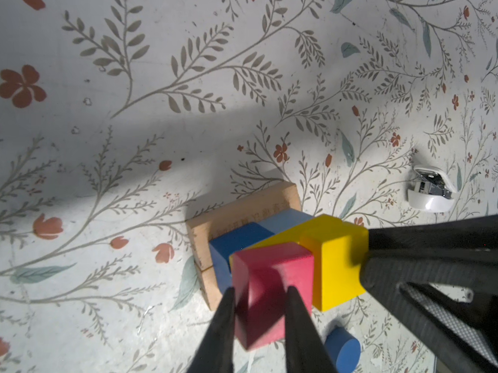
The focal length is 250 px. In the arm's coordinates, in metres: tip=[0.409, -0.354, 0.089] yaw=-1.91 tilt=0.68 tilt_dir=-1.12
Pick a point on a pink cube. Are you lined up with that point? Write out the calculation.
Pink cube: at (273, 267)
Spot straight below the gripper: (257, 304)
Gap right in the image ≈ 0.004 m
Gap up in the image ≈ 0.012 m
Image right, in the arm's axes = (cos(yaw), sin(yaw)) = (cos(-1.91), sin(-1.91)) = (-0.333, -0.943)
Image up, in the arm's axes = (-sin(yaw), cos(yaw)) = (0.943, -0.333)
Move = gap right × image right + gap up × image up = 0.004 × (-0.333, -0.943) + 0.012 × (0.943, -0.333) = (0.010, -0.008) m
Target = tip + move = (0.409, -0.354) + (0.010, -0.008) = (0.419, -0.362) m
Length of the move = √(0.010² + (-0.008)²) = 0.013 m
Lined up (within 0.02 m)? 0.013 < 0.02, so yes
